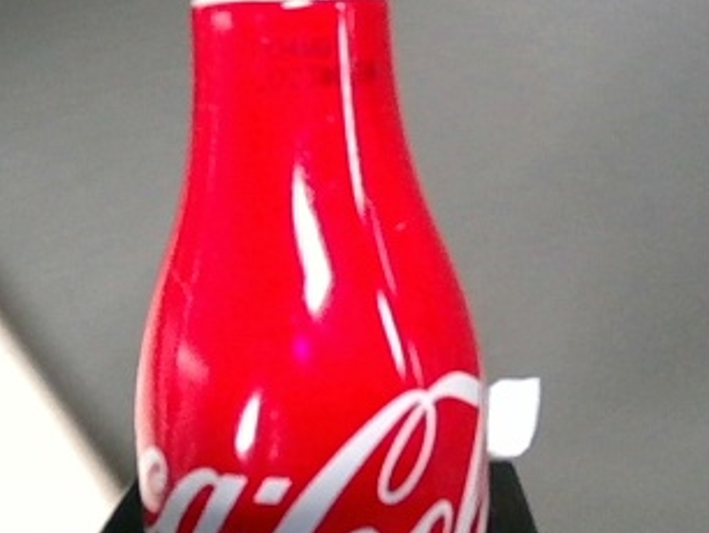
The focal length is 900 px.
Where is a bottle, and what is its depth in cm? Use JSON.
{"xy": [309, 381], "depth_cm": 10.4}
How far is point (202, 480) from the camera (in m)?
0.108
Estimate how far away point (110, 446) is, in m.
0.360
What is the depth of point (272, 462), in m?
0.104
